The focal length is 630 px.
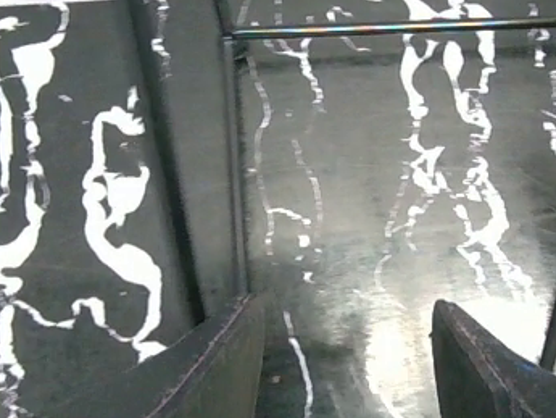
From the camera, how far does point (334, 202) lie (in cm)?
24.4

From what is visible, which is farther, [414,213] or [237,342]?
[414,213]

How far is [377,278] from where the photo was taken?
23.7 cm

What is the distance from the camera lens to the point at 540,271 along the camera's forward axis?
0.236 meters

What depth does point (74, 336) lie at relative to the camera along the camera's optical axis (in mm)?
235

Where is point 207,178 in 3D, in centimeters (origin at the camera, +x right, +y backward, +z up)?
(-2.6, -24.6, 1.1)

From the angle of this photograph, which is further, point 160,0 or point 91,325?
point 160,0

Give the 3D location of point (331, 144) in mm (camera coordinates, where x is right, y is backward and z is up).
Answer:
(21, -248, 25)

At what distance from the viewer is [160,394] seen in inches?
3.59

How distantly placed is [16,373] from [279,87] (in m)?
0.143

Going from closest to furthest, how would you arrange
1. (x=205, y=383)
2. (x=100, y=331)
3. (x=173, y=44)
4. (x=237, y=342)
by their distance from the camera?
(x=205, y=383) → (x=237, y=342) → (x=100, y=331) → (x=173, y=44)

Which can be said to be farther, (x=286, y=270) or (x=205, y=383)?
(x=286, y=270)

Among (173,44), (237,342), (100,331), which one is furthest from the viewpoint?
(173,44)

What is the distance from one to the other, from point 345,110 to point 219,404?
0.582 ft

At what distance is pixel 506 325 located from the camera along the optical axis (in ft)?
0.762

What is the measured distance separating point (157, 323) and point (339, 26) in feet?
0.448

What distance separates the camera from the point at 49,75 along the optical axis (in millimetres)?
256

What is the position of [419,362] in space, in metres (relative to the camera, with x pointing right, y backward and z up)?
(0.053, -0.230, -0.057)

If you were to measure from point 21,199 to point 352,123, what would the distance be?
127 mm

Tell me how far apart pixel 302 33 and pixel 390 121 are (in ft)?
0.167

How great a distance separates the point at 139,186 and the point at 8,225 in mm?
49

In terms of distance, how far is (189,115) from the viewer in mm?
252

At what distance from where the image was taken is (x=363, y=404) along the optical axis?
0.228 metres
